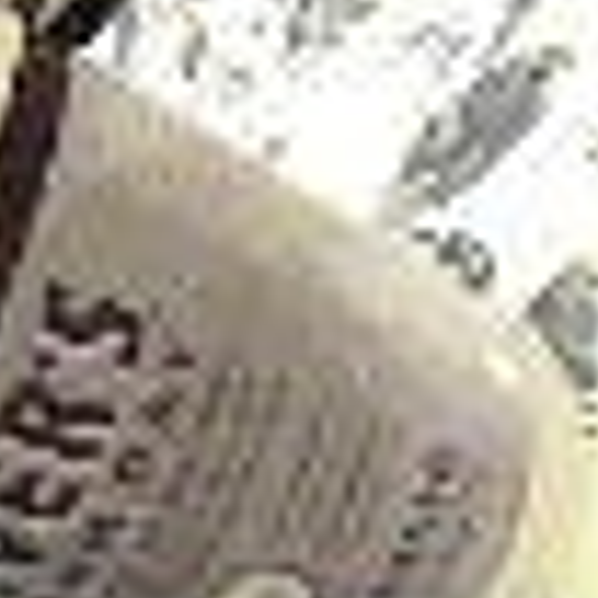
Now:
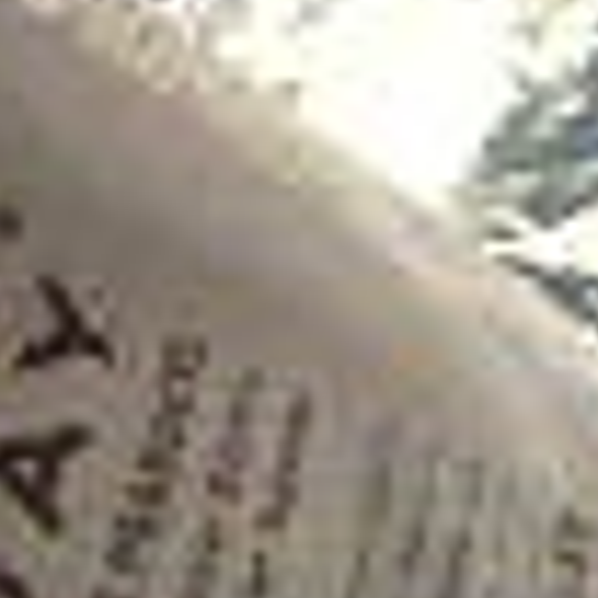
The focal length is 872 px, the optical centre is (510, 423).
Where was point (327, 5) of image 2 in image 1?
[305, 72]
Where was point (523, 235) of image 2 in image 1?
[427, 212]
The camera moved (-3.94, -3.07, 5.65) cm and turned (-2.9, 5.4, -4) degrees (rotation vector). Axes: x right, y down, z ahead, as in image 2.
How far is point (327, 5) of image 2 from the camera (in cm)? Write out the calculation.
In image 1: (305, 72)
Lens distortion: too large to triangulate
Depth ~ 21.1 cm
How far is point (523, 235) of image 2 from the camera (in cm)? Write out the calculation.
In image 1: (427, 212)
Lens distortion: small
Corrected for the turn = (427, 212) rotated by (2.9, -5.4, 4) degrees = (358, 153)
Disparity in x = 358 - 523 = -165 px
Pixels from centre = 358 - 510 = -152 px
Depth = (focal length * move right - pixels from centre * move ahead) / disparity = (872 * (-3.94) - (-152) * 5.65) / (-165) = (-3435.68 - (-858.8)) / (-165) = -2576.88 / (-165) = 15.6 cm
